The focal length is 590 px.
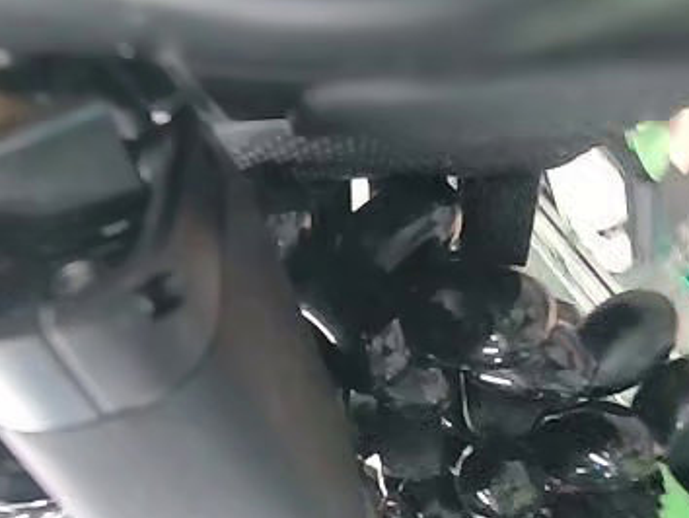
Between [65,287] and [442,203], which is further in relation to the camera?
[442,203]

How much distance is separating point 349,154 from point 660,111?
0.035m

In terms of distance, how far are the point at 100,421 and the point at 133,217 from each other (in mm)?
22

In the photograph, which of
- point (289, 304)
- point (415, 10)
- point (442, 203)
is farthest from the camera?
point (442, 203)

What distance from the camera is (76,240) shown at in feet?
0.196

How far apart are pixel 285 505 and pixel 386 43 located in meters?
0.055

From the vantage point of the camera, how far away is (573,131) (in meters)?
0.071

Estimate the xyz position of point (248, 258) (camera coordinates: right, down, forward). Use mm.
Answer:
(-11, 0, 66)

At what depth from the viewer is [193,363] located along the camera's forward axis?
0.060 m

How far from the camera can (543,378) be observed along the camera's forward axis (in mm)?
109

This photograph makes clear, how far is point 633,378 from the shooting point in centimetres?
12.1

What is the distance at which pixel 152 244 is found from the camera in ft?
0.185

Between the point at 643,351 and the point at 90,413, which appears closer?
the point at 90,413

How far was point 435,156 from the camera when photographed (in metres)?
0.079

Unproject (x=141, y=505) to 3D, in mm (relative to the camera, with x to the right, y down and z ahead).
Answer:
(-25, 30, 68)

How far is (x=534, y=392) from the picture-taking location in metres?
0.110

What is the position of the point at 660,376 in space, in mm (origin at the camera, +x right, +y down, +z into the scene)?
(67, 25, 124)

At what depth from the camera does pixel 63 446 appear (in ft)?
0.206

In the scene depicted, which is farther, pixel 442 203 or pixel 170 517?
pixel 442 203

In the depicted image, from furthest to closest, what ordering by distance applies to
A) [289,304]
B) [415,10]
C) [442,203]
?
[442,203] → [289,304] → [415,10]

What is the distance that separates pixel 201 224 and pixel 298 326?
0.86 inches

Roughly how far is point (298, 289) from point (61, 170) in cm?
6.1

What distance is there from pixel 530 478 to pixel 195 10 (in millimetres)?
98
